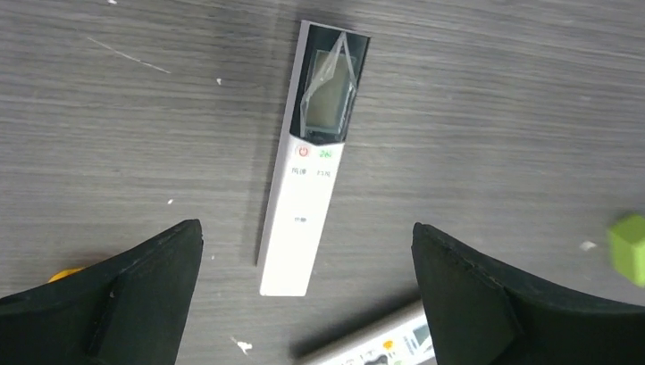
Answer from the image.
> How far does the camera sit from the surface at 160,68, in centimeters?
Approx. 18.1 cm.
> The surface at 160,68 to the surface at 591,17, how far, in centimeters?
Approx. 23.9 cm.
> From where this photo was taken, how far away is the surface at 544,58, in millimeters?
Approx. 228 mm.
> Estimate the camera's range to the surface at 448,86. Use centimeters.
Approx. 22.1 cm.
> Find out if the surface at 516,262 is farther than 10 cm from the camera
Yep.
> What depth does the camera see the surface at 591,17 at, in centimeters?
Approx. 22.3 cm.
